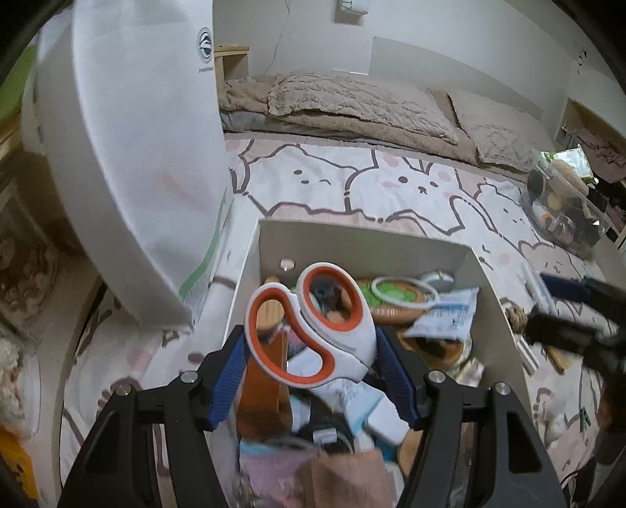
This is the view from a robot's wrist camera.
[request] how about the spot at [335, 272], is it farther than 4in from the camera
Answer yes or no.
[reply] yes
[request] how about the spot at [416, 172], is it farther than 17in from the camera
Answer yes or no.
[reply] yes
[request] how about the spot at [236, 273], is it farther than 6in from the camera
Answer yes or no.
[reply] yes
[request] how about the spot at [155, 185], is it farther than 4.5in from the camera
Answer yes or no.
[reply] yes
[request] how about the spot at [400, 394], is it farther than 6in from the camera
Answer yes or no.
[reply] no
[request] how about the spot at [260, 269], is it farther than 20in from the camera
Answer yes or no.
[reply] no
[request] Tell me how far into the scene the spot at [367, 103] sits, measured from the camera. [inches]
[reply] ~25.1in
